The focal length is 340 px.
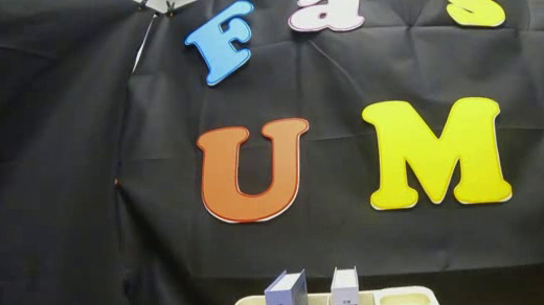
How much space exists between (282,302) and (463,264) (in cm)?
49.4

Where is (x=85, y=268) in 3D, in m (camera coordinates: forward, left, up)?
(0.755, 0.529, -0.308)

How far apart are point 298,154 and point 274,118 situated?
5.40 inches

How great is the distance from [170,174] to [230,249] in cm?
29.7

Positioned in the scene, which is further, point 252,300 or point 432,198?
point 432,198

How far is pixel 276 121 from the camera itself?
881mm

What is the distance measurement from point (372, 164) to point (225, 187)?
0.378m

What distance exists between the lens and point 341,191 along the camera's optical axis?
2.530 feet

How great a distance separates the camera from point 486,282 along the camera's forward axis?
577 mm

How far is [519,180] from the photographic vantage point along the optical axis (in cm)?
62.6

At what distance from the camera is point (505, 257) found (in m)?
0.577

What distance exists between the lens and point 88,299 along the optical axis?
2.368ft

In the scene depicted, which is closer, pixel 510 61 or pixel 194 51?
pixel 510 61

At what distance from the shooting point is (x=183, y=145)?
933 millimetres

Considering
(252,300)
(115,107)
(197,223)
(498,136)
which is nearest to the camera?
(252,300)

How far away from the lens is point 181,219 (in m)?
0.857

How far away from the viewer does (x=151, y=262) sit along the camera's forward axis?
87.1cm

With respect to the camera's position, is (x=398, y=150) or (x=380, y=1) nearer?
(x=398, y=150)

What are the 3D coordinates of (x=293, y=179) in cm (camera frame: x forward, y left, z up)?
(81.5, -5.3, -7.5)

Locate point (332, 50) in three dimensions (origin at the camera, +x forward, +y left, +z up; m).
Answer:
(0.895, -0.151, 0.335)

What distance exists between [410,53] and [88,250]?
1.051m

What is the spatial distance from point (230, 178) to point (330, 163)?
259 millimetres

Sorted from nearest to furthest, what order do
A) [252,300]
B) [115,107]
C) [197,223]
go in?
[252,300], [197,223], [115,107]
